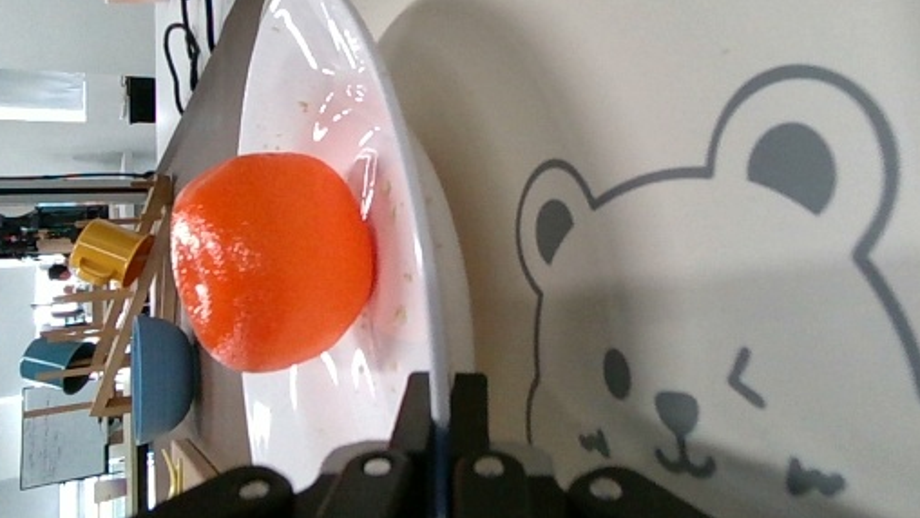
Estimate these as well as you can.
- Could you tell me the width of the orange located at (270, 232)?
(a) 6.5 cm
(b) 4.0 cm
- a
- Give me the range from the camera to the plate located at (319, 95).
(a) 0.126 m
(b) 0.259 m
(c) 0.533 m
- b
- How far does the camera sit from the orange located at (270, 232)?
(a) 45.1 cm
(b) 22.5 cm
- b
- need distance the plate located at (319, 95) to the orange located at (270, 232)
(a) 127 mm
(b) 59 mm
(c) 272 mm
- b
